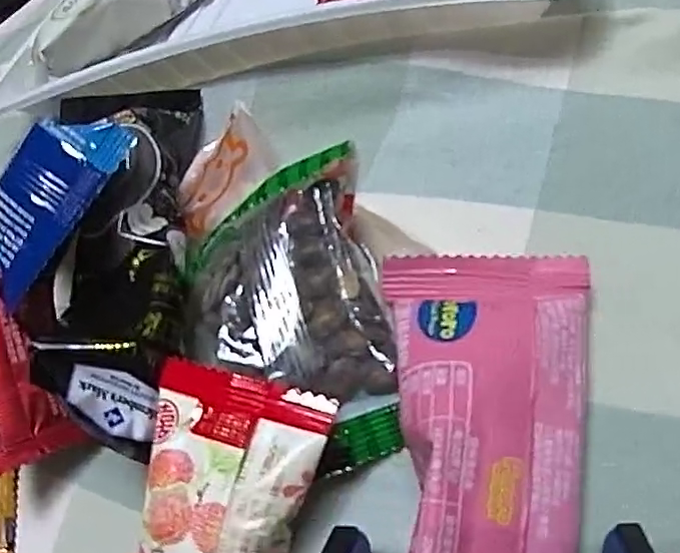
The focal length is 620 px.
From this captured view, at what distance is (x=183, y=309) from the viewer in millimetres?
162

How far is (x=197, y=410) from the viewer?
0.443 ft

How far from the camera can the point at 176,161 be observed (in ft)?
0.674

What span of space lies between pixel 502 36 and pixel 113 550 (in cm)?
20.8

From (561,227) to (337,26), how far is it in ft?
0.358

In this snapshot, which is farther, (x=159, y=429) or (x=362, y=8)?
(x=362, y=8)

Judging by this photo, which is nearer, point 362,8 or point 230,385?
point 230,385

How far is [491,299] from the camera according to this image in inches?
5.56

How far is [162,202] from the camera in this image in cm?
18.0

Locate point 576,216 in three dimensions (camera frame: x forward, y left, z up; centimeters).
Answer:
(15.9, -6.4, 1.8)

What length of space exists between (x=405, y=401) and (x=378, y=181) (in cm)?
8.0

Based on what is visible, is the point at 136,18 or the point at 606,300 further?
the point at 136,18

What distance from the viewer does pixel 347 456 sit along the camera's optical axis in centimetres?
13.5

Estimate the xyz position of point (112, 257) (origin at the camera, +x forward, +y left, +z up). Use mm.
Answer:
(167, 65, 7)

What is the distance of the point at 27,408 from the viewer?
15.9 centimetres

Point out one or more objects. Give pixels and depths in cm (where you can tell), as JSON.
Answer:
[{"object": "dark red packet", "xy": [0, 383], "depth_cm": 15.7}, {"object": "black packet", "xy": [120, 313], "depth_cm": 15.6}, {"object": "pink packet", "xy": [491, 483], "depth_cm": 11.9}, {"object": "clear nut packet", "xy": [300, 293]}]

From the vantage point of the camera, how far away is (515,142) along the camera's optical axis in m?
0.181

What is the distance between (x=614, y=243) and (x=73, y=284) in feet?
0.497
